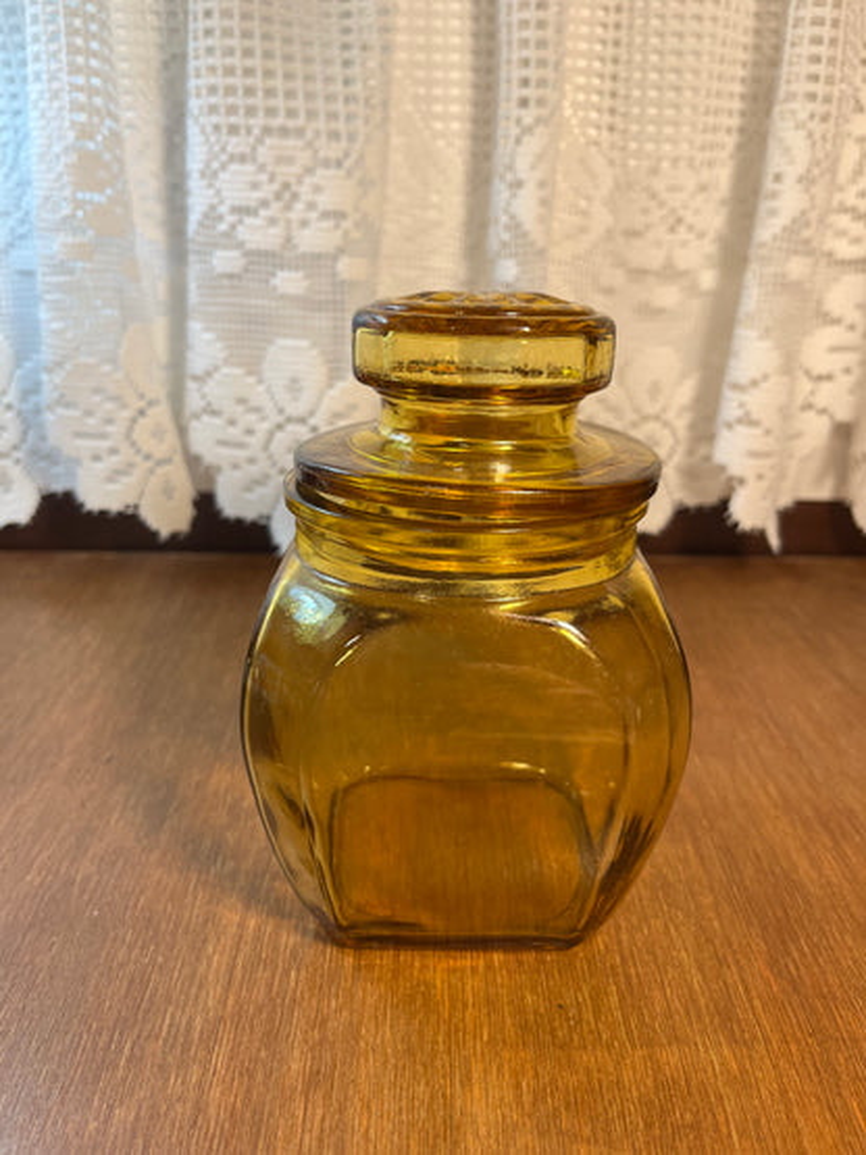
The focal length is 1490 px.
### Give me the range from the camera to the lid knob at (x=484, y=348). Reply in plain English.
It's 14.8 inches away.

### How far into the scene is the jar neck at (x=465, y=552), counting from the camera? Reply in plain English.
Maybe 14.7 inches.

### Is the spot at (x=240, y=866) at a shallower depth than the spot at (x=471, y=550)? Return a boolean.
false

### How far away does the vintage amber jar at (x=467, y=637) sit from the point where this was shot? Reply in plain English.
Roughly 15.1 inches from the viewpoint.

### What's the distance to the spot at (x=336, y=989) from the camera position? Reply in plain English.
Roughly 15.9 inches.

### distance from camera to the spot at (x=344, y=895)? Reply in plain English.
Its depth is about 16.3 inches.

